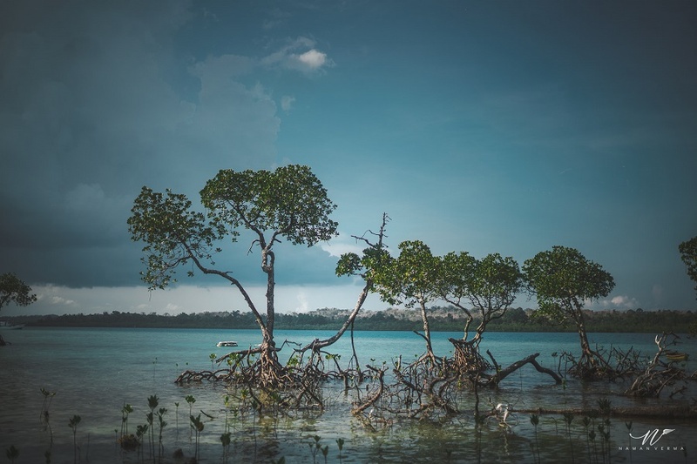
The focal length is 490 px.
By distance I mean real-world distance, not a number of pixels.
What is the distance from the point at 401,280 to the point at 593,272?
621 inches

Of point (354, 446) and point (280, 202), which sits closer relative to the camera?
point (354, 446)

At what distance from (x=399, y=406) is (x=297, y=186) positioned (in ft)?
42.3

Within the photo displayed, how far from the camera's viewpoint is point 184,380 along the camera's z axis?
29.9 meters

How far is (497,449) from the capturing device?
43.1ft

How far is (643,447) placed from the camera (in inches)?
520

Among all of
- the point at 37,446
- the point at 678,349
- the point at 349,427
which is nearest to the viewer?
the point at 37,446

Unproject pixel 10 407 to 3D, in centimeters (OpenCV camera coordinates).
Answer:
(-1368, 711, 1997)

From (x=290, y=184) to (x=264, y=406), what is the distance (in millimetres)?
11954

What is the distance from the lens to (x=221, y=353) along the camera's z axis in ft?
220

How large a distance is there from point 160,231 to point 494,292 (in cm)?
1946

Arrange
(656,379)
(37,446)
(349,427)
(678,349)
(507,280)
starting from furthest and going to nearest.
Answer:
(678,349), (507,280), (656,379), (349,427), (37,446)

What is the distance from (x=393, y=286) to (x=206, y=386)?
1165 centimetres

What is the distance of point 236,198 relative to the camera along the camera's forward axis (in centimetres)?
2677

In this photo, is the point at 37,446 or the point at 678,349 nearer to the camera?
the point at 37,446

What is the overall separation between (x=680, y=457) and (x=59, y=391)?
27005 mm

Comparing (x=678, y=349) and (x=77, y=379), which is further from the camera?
(x=678, y=349)

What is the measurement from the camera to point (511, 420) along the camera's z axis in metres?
17.0

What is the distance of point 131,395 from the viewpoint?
79.2ft

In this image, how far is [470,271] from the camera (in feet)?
97.1

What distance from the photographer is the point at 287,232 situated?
91.5 feet

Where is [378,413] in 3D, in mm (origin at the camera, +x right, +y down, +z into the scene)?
(1125, 6786, 18500)

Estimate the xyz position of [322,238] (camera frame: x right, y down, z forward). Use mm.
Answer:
(-1490, 404, 28641)
